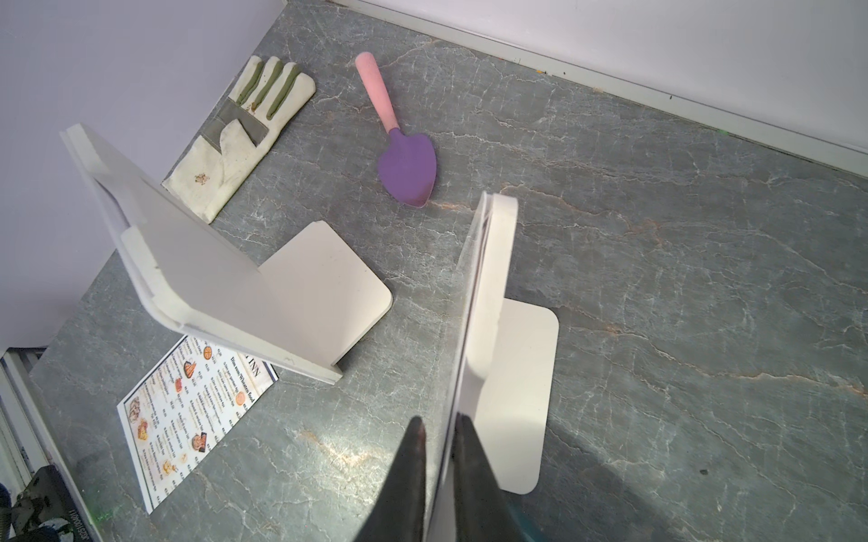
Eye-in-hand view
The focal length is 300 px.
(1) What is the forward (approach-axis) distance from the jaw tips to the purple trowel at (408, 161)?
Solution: About 0.309 meters.
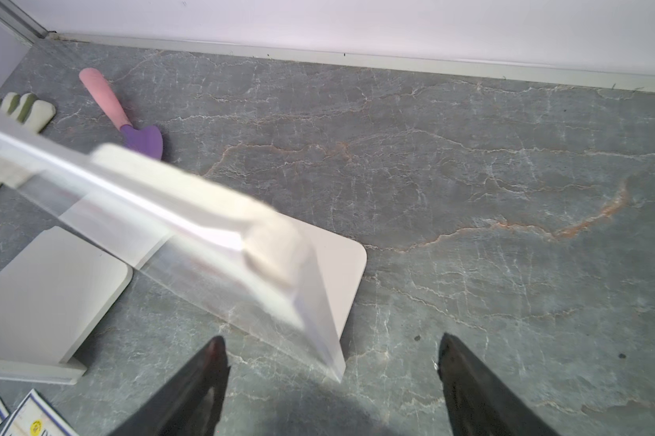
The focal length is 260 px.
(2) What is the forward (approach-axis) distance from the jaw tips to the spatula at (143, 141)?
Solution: About 0.274 meters.
